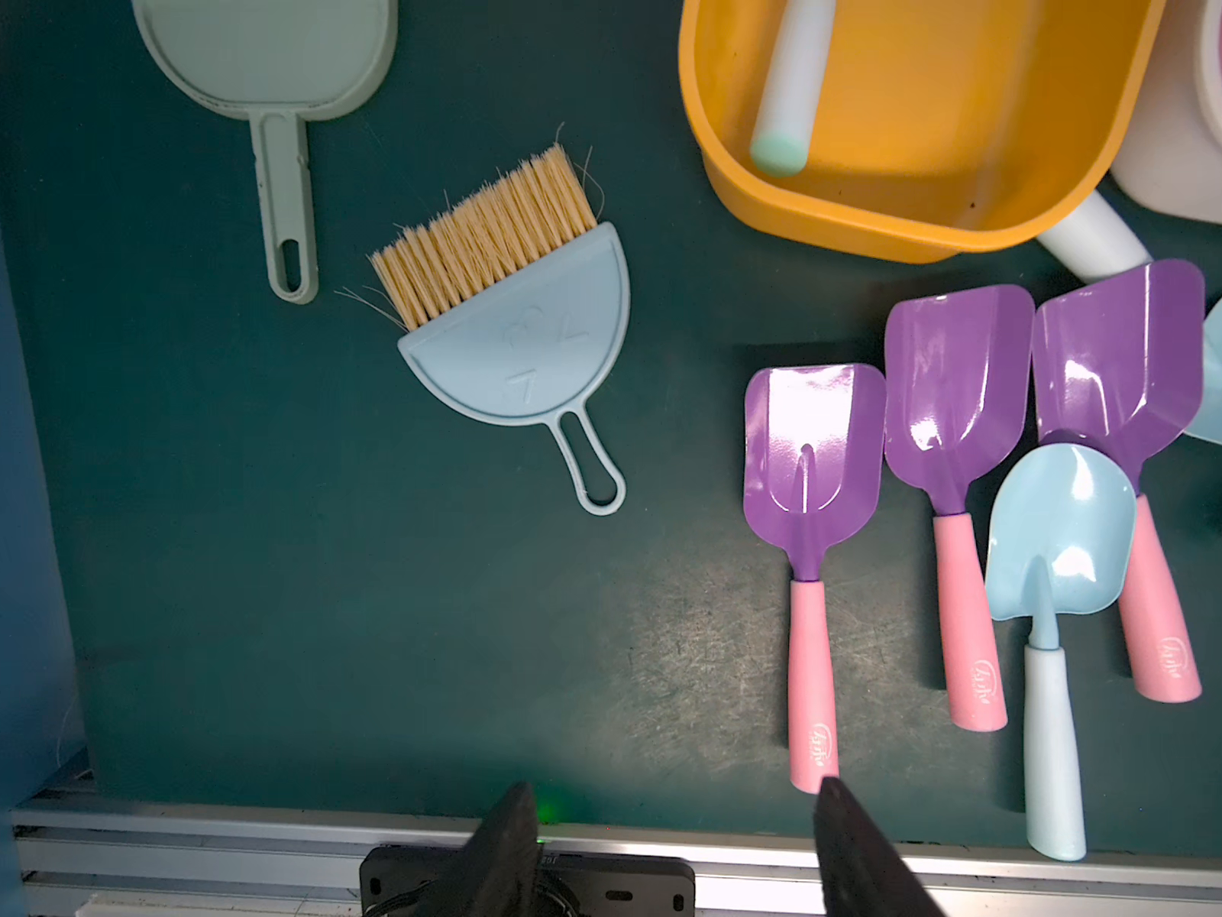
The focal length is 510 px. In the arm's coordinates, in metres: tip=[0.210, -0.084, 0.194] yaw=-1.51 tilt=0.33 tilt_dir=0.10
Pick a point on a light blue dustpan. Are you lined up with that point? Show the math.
Light blue dustpan: pixel (275, 54)
Spot straight below the gripper: (681, 533)
Offset right in the image: about -0.185 m
Offset up in the image: about 0.217 m
Image right, in the arm's axes = (cos(yaw), sin(yaw)) = (cos(-1.51), sin(-1.51)) = (0.061, -0.998)
Image up, in the arm's axes = (-sin(yaw), cos(yaw)) = (0.998, 0.061)
Move = offset right * image right + offset up * image up = -0.185 * (0.061, -0.998) + 0.217 * (0.998, 0.061) = (0.205, 0.198) m
Target = tip + move = (0.210, -0.084) + (0.205, 0.198) = (0.415, 0.114) m
Distance to move = sqrt(0.205^2 + 0.198^2) = 0.285 m
Lined up (within 0.02 m)? 0.285 >= 0.02, so no
